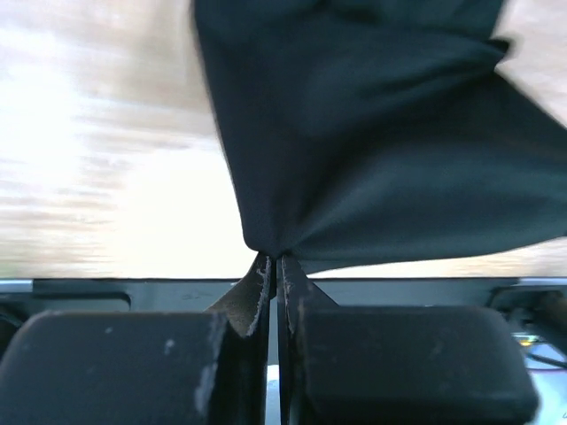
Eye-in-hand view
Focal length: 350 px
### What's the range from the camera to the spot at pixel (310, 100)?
10.2 in.

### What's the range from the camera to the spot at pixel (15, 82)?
8.1 in.

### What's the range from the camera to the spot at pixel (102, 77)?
8.6 in.

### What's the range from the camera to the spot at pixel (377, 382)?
1.2 in.

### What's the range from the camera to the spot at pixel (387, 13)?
9.4 in.

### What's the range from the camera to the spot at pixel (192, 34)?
8.7 in.

